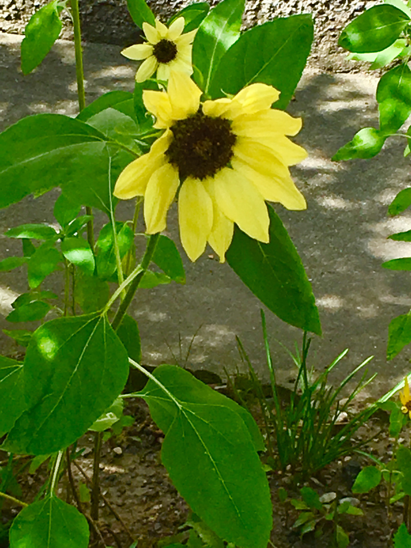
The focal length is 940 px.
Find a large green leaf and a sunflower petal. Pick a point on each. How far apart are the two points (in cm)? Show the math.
Large green leaf: at (275, 274), depth ≈ 54.4 cm
Sunflower petal: at (194, 217), depth ≈ 53.4 cm
Gap in the image plane ≈ 5.7 cm
Depth gap = 54.4 − 53.4 = 1.0 cm
Total distance = √(gap in the image plane² + depth gap²) = √(5.7² + 1.0²) = 5.8 cm
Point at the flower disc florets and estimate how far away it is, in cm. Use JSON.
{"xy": [200, 145], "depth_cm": 51.8}
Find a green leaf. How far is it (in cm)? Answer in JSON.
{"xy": [70, 381], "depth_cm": 55.6}
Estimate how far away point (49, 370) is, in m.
0.56
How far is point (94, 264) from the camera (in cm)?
77.8
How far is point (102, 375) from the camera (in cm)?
56.0
